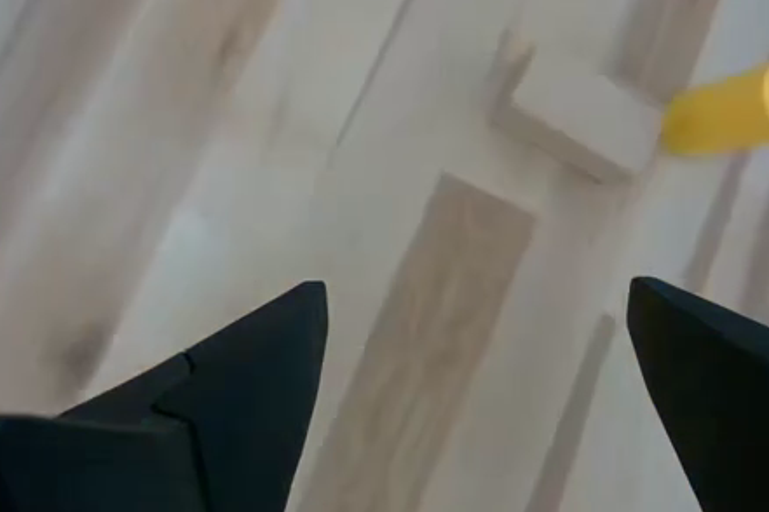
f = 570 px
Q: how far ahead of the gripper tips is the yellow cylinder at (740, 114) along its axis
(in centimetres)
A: 11.5
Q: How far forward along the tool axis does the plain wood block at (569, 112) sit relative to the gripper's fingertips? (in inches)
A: 4.7
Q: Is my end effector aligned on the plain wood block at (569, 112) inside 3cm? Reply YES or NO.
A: NO
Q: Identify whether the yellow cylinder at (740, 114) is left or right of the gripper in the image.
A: right
